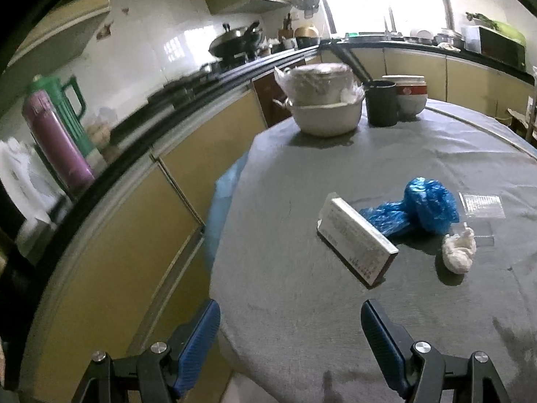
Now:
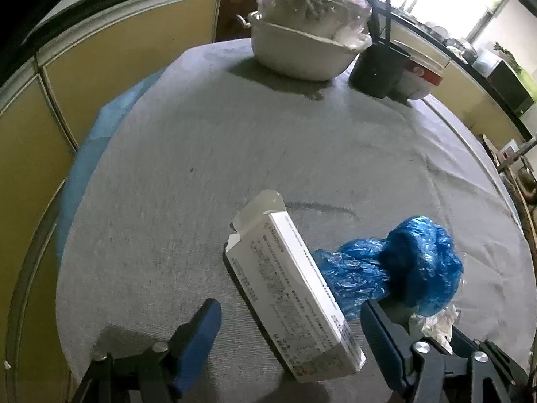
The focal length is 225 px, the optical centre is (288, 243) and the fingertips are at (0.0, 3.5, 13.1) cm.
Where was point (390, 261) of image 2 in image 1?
[404, 206]
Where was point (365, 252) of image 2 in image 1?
[389, 206]
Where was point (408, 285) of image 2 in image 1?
[419, 215]
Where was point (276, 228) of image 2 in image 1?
[336, 204]
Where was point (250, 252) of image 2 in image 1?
[327, 219]
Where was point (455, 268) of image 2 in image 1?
[442, 193]
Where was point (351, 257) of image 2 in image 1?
[381, 210]
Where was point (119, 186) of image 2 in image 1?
[248, 216]
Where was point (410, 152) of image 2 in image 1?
[421, 152]
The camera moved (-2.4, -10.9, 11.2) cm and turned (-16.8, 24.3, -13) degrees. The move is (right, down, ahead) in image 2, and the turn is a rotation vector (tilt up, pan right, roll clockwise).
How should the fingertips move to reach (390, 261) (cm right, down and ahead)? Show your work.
Match in image 1: (404, 206)
Lens distortion: significant, but it mostly cancels in the depth
Without the rotation = (404, 206) rotated by (16.8, -24.3, 13) degrees = (316, 158)
Disparity in y = 158 - 261 = -103 px
Pixels from centre = 158 - 243 = -85 px
Depth = (focal length * move down - pixels from centre * move ahead) / disparity = (225 * (-10.9) - (-85) * 11.2) / (-103) = (-2452.5 - (-952)) / (-103) = -1500.5 / (-103) = 14.6 cm
Right of the camera: about 7.2 cm
Down from the camera: about 1.3 cm
Offset = (right, down, depth) - fingertips = (7.2, 1.3, 14.6) - (0.0, 3.5, 13.1) = (7.2, -2.2, 1.5) cm
Is that point where the fingertips would close? no
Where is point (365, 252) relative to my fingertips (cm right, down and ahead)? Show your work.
Match in image 1: (389, 206)
Lens distortion: small
Without the rotation = (389, 206) rotated by (16.8, -24.3, 13) degrees = (304, 153)
Disparity in y = 153 - 252 = -99 px
Pixels from centre = 153 - 243 = -90 px
Depth = (focal length * move down - pixels from centre * move ahead) / disparity = (225 * (-10.9) - (-90) * 11.2) / (-99) = (-2452.5 - (-1008)) / (-99) = -1444.5 / (-99) = 14.6 cm
Right of the camera: about 5.2 cm
Down from the camera: about 0.6 cm
Offset = (right, down, depth) - fingertips = (5.2, 0.6, 14.6) - (0.0, 3.5, 13.1) = (5.2, -2.9, 1.5) cm
Is that point where the fingertips would close? no
